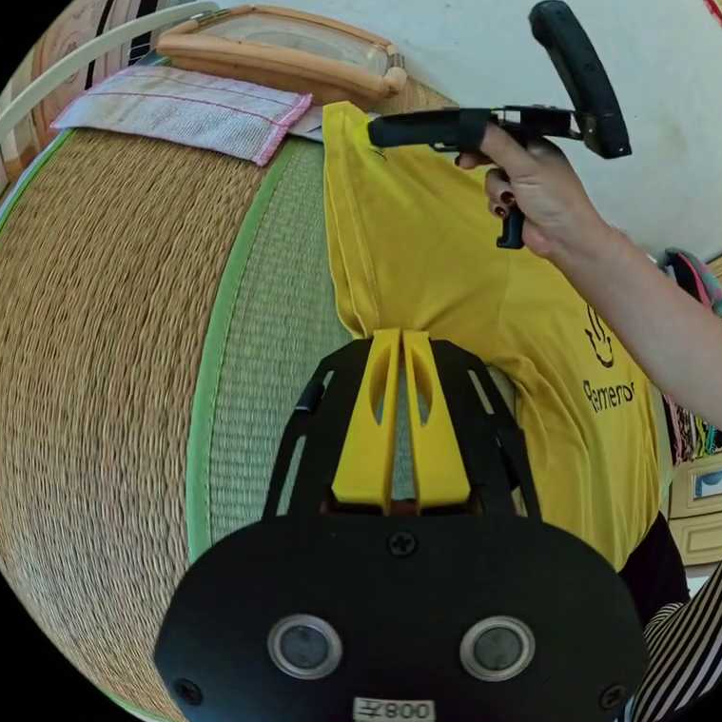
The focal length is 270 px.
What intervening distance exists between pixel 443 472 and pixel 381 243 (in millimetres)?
281

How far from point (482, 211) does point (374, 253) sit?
0.903 ft

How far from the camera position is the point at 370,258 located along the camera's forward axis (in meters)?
0.280

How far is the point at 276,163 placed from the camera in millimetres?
275

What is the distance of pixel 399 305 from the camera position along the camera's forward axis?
0.275 meters

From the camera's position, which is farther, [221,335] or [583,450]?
[583,450]

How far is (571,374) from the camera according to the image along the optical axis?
0.364m

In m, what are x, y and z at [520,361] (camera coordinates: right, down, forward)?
(0.211, 0.004, 0.315)

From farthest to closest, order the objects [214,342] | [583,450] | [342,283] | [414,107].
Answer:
[414,107] > [583,450] > [342,283] > [214,342]

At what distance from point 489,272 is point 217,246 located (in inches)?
13.99

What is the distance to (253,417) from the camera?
0.660 feet

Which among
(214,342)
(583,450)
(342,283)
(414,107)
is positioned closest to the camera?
(214,342)

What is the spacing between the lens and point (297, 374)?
0.733 feet

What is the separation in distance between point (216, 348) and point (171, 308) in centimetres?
5.7

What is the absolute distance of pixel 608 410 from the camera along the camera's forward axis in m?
0.407

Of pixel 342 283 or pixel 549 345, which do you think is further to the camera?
pixel 549 345

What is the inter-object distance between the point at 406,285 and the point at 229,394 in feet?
0.685

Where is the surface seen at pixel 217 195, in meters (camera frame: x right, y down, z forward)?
(-0.165, -0.175, 0.240)

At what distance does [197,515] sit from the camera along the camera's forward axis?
0.165m

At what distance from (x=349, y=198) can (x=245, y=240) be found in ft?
0.456

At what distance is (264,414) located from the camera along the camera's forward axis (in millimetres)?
205

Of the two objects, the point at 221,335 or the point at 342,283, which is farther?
the point at 342,283

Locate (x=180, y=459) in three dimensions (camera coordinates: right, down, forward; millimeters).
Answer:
(-139, 75, 174)
